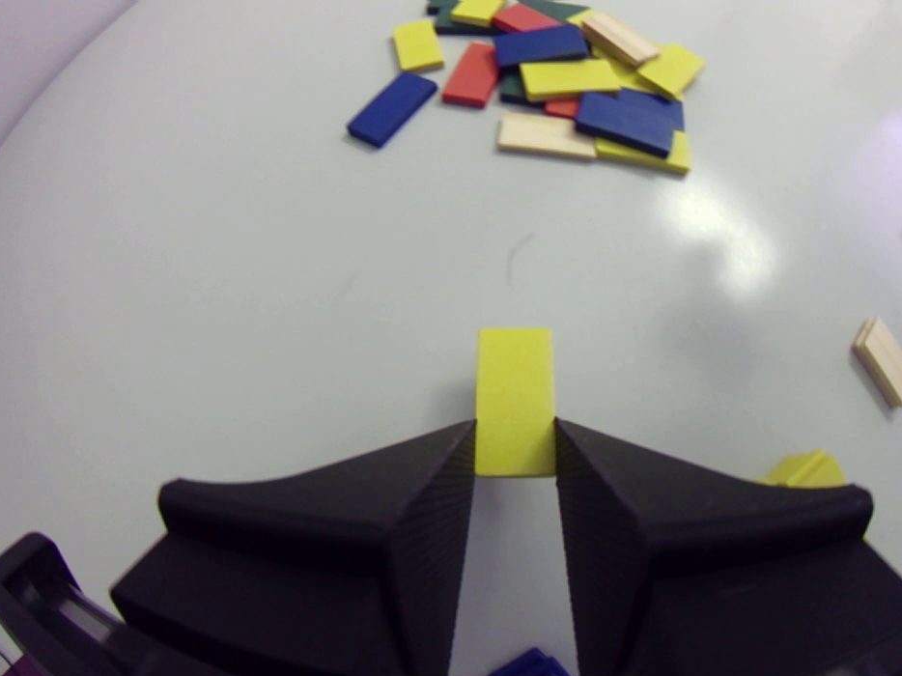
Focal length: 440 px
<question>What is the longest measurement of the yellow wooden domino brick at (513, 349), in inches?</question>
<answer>approx. 1.9 in</answer>
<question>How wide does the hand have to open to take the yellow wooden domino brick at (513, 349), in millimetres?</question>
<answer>approx. 25 mm</answer>
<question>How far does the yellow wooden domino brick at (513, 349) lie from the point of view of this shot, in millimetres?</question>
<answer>approx. 149 mm</answer>
